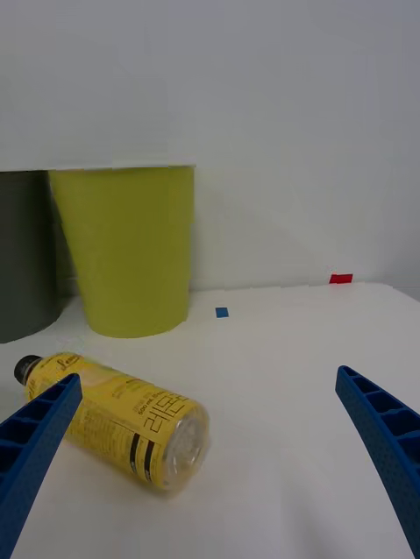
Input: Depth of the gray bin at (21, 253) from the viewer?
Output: ~452 millimetres
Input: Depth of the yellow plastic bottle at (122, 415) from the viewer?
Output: ~247 millimetres
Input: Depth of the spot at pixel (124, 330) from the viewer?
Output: ~477 millimetres
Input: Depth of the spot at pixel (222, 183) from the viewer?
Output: ~585 millimetres
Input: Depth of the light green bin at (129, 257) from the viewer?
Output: ~435 millimetres
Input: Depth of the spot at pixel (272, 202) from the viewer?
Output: ~606 millimetres
